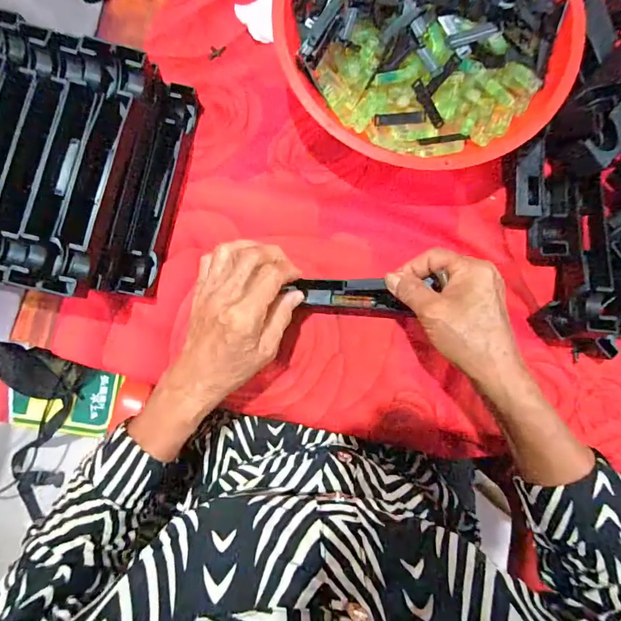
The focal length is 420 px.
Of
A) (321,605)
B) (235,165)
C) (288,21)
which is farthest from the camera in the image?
(235,165)

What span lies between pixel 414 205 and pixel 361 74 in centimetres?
12.4

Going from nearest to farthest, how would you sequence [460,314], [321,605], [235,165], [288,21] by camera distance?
[321,605] < [460,314] < [288,21] < [235,165]

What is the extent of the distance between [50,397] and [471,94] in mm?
848

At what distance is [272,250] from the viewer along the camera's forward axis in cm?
33.1

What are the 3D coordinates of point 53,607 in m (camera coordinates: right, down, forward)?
(-0.164, 0.188, 0.267)

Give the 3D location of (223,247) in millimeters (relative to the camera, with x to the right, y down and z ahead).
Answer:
(-68, -49, 321)

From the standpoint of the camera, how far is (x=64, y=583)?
0.275 m

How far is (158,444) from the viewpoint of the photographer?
1.030 feet

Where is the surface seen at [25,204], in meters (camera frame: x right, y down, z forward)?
(-0.214, -0.080, 0.304)

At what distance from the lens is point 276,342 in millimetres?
324

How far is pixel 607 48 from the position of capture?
0.402m

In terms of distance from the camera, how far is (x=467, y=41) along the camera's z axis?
0.354m

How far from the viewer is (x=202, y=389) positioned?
31.1 cm

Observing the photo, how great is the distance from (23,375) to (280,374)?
646 mm

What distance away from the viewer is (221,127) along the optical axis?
0.398 metres

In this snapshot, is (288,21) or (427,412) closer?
(288,21)

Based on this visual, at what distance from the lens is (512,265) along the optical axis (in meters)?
0.410

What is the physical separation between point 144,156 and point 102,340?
171 millimetres

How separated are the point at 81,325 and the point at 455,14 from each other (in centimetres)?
42.5

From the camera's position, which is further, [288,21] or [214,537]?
[288,21]

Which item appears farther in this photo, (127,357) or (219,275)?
(127,357)

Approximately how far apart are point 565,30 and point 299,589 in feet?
1.479
